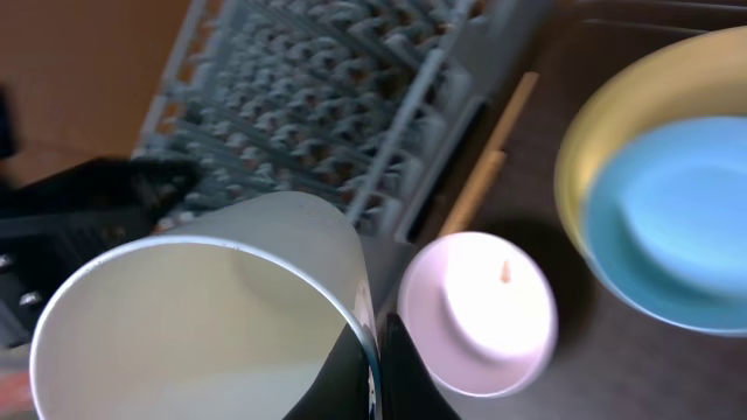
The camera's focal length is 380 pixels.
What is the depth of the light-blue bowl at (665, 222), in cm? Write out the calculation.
Physical span ≈ 12.2 cm
Edge pixels: (665, 125), (665, 321)
Span in pixels = 321 - 125 = 196 px
Depth = focal length · physical span / span in pixels = 380 · 12.2 / 196 = 23.7 cm
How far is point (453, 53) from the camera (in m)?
0.28
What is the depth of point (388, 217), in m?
0.33
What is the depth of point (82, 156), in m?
0.74
